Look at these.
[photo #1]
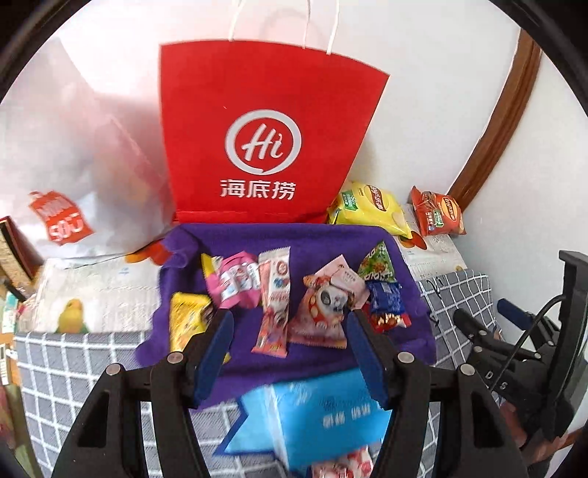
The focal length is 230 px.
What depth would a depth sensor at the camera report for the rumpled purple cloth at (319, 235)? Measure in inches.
13.6 inches.
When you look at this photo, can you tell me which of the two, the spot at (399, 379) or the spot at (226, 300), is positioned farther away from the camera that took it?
The spot at (226, 300).
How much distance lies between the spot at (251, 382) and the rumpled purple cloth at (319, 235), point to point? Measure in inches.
9.1 inches.
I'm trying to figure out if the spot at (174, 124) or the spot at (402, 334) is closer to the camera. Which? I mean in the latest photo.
The spot at (174, 124).
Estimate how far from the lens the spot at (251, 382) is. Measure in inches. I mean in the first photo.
7.6 inches.
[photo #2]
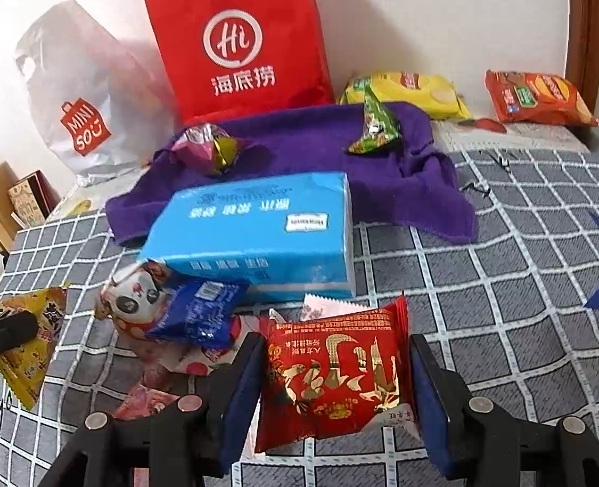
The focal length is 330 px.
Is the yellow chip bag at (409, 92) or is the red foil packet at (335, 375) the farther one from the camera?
The yellow chip bag.
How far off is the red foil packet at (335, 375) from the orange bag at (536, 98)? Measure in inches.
20.5 inches.
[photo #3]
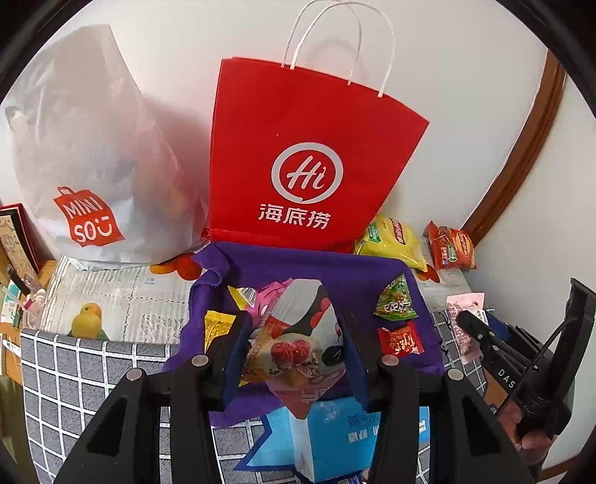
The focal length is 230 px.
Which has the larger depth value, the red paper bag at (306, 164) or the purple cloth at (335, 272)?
The purple cloth.
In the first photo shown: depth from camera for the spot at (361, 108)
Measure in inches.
7.7 inches.
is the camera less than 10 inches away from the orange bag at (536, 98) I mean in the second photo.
No.
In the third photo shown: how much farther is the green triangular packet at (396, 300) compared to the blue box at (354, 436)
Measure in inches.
6.2 inches.
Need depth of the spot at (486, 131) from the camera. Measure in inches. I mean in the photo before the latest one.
14.9 inches.
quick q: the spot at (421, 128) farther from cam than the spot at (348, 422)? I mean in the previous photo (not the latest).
Yes.
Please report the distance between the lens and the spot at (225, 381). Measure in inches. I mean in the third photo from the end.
7.3 inches.
